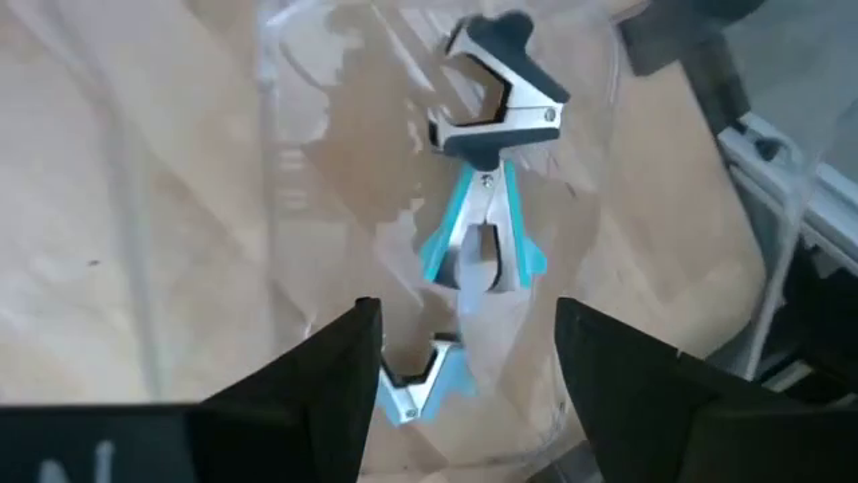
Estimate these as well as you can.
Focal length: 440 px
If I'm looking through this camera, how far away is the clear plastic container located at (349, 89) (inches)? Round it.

Roughly 7 inches.

